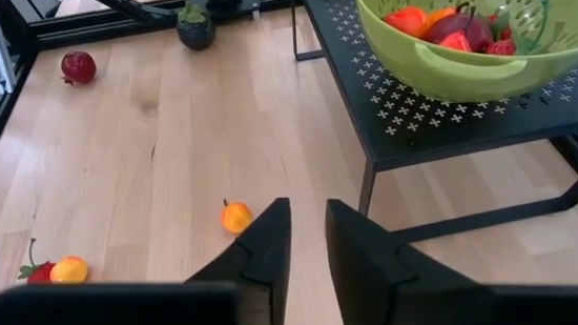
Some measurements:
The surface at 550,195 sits 370 millimeters from the camera.
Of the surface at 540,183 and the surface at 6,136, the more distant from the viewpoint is the surface at 6,136.
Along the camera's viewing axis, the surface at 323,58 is 528 millimeters out.
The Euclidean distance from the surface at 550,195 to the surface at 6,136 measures 699 millimeters.
